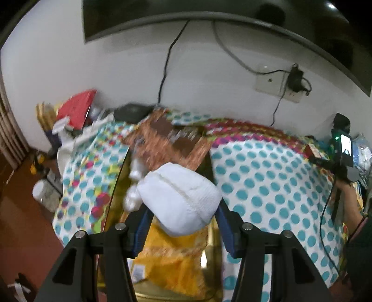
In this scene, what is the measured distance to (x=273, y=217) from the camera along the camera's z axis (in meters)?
0.214

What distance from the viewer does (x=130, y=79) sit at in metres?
0.421

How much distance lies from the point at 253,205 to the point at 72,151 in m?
0.488

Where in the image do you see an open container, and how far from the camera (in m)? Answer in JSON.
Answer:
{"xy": [118, 186], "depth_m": 0.212}

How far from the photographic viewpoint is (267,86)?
333 mm

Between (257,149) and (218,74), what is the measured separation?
0.244 metres

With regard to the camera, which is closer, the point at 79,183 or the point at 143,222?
the point at 143,222

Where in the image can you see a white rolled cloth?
[178,197]

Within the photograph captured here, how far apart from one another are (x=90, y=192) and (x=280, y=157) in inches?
18.56

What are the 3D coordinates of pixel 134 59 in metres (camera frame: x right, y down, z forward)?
(-0.161, -0.332, 0.363)

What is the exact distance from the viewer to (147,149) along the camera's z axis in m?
0.232

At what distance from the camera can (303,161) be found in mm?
308

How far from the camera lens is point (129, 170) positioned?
0.252 m

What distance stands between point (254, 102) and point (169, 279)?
482mm

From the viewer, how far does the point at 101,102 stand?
50.8 cm

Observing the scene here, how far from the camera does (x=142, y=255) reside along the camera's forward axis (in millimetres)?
145

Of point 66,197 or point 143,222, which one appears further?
point 66,197

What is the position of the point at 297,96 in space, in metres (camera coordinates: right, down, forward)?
(0.364, -0.205, 0.312)

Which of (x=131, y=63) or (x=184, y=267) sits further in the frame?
(x=131, y=63)
